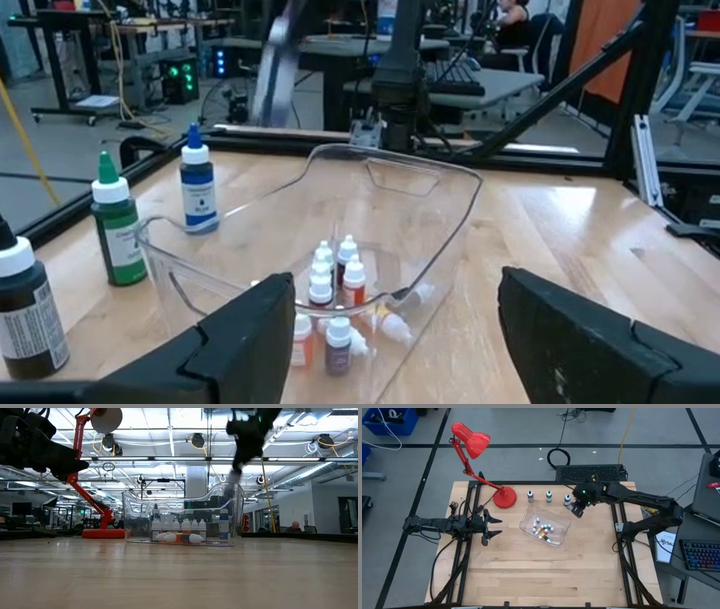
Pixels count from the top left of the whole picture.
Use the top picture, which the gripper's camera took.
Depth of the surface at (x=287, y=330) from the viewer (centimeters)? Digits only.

9.4

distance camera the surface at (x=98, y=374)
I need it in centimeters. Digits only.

29.9

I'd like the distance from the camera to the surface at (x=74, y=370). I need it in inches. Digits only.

11.8

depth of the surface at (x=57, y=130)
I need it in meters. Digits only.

3.130

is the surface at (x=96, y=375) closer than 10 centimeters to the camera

no

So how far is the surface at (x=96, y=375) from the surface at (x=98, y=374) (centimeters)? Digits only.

0.2

